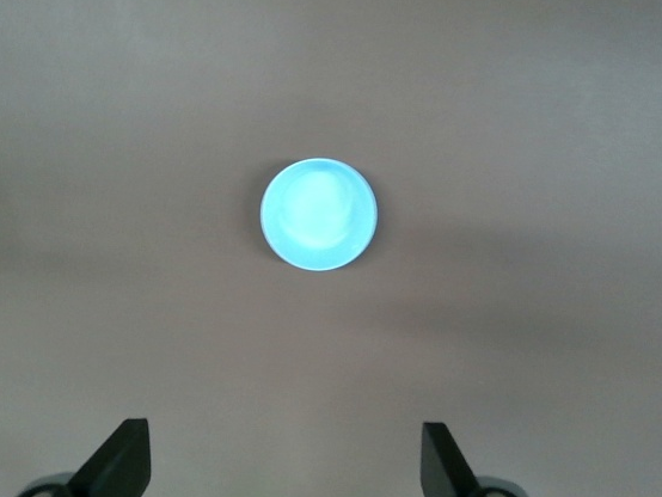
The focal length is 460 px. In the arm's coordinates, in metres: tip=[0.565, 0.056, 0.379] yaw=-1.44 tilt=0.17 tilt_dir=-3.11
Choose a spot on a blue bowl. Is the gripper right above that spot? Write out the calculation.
Blue bowl: pixel (319, 202)
Going straight down, the gripper lands at: (312, 221)
Gap right in the picture ≈ 0.008 m
Gap up in the picture ≈ 0.023 m
Picture right, in the arm's axes = (cos(yaw), sin(yaw)) = (cos(-1.44), sin(-1.44)) = (0.130, -0.991)
Picture up, in the arm's axes = (-sin(yaw), cos(yaw)) = (0.991, 0.130)
Move = gap right × picture right + gap up × picture up = 0.008 × (0.130, -0.991) + 0.023 × (0.991, 0.130) = (0.024, -0.005) m
New position = tip + move = (0.565, 0.056) + (0.024, -0.005) = (0.589, 0.051) m
Length of the move = √(0.024² + (-0.005)²) = 0.025 m
Lined up (within 0.02 m)? 0.025 ≥ 0.02, so no
